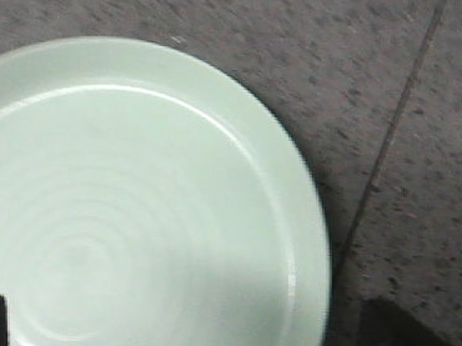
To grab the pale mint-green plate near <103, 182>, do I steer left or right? left
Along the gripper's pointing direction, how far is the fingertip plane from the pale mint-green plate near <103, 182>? 0.129 metres
